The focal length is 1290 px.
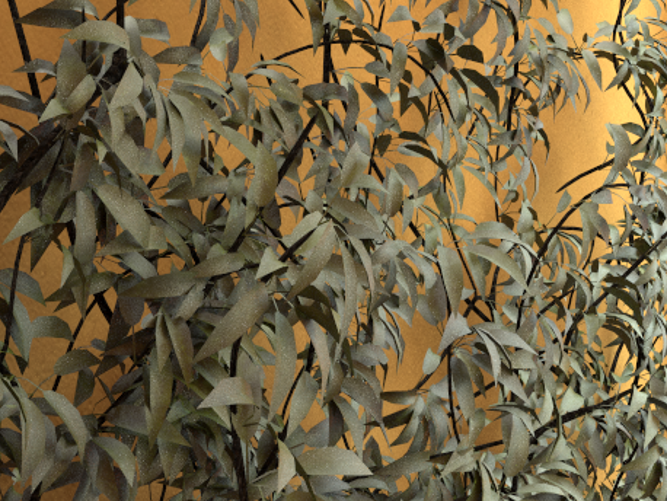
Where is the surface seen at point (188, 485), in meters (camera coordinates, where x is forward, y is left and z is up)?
(1.31, 0.15, -0.24)

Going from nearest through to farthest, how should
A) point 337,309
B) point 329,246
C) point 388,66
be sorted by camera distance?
point 329,246, point 337,309, point 388,66

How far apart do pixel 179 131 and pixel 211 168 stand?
12 cm

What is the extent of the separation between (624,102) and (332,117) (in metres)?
1.43

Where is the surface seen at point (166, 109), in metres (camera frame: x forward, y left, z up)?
(1.25, 0.16, 0.14)

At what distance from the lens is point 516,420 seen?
1423 millimetres

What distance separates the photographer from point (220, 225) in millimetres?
1356

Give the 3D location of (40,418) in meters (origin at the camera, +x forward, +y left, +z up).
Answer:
(1.09, 0.25, -0.14)

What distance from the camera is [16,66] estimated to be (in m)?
1.50

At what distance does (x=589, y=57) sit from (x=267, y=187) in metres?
1.01

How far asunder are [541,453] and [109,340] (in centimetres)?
59

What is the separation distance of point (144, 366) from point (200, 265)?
0.11 metres

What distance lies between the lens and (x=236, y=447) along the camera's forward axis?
1048 mm

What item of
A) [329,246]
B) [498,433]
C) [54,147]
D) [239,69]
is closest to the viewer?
[329,246]

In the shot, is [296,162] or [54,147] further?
[296,162]

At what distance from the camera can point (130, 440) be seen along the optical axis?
4.10 ft

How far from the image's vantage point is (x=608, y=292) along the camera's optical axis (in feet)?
6.00

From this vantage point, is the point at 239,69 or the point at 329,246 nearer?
the point at 329,246

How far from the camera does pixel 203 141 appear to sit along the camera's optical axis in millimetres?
1375

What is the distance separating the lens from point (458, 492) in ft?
5.86

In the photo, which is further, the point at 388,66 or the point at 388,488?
the point at 388,488

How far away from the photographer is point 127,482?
1.26 meters

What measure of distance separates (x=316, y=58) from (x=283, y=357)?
3.27ft
